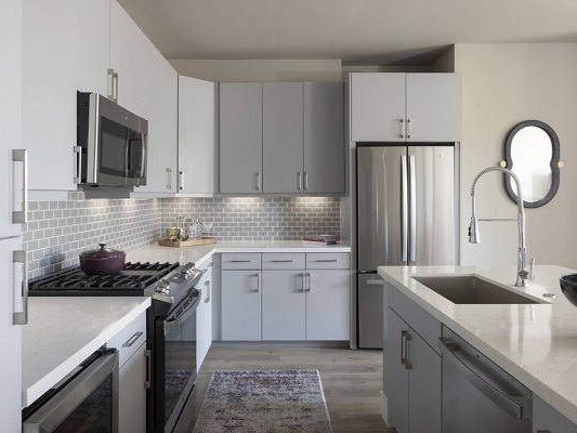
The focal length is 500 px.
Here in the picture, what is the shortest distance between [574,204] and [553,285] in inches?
104

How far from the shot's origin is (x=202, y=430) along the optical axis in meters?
2.81

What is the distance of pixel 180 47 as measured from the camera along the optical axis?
4.47 m

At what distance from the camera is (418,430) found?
2.17 metres

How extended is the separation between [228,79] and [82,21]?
109 inches

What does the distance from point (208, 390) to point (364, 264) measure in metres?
1.67

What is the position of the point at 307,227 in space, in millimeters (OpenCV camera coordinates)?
(191, 111, 4926)

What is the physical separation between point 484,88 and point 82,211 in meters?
3.47

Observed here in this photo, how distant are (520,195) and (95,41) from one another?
199cm

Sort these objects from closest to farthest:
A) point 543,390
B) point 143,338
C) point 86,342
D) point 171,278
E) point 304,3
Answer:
1. point 543,390
2. point 86,342
3. point 143,338
4. point 171,278
5. point 304,3

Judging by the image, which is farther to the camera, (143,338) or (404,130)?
(404,130)

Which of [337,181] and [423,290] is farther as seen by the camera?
[337,181]

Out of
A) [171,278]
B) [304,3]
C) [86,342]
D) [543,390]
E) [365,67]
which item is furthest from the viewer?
[365,67]

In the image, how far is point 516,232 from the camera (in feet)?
14.5

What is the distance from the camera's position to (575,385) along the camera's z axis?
3.44 feet

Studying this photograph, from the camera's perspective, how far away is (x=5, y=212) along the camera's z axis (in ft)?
3.22

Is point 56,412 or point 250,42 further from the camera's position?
point 250,42

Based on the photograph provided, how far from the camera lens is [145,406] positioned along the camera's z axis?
2092 mm

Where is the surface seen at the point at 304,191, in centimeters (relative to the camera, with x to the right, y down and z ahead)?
(15, -23, 457)

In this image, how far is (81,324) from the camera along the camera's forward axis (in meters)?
1.65

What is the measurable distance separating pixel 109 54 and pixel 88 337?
1.52 m

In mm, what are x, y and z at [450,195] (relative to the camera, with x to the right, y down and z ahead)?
(1368, -178, 4231)

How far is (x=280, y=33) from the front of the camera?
4.09 m
